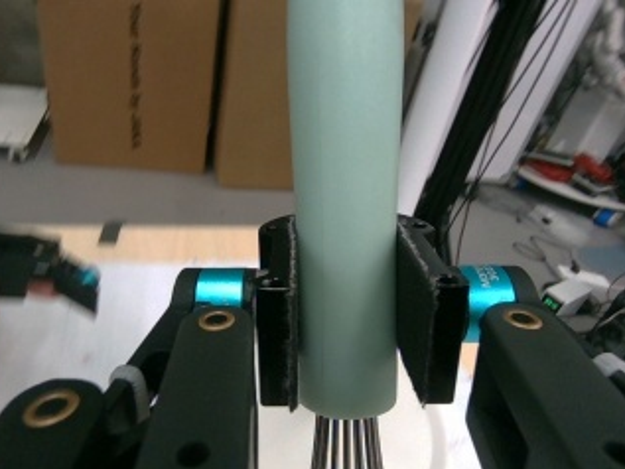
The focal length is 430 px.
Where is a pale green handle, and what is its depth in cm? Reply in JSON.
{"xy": [346, 32], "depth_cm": 8.1}
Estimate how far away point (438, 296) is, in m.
0.07
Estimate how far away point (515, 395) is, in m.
0.06
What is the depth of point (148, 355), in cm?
7.1
